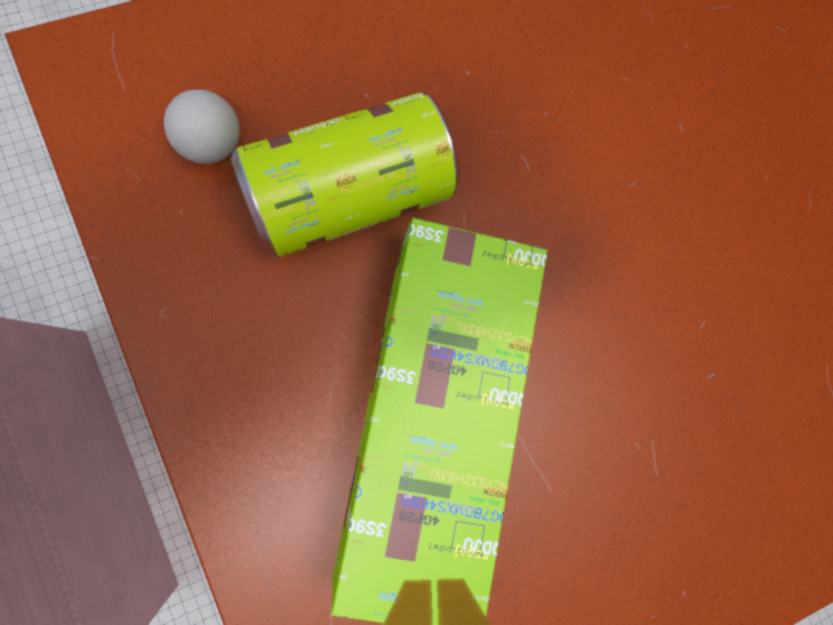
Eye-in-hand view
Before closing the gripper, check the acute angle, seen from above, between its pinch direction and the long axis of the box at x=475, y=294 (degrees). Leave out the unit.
77
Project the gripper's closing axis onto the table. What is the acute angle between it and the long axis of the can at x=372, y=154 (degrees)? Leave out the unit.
19
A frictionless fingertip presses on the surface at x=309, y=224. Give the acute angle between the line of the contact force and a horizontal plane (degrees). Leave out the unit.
36
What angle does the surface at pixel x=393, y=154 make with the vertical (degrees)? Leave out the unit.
77
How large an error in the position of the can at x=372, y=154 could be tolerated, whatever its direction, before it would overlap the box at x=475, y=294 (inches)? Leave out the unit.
0.4
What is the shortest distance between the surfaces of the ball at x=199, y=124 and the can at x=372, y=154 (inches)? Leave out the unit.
0.4
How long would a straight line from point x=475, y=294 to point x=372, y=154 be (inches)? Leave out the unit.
3.8
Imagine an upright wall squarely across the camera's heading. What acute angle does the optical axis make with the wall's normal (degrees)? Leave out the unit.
80
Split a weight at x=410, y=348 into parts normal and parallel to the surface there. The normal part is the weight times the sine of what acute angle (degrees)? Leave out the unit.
90
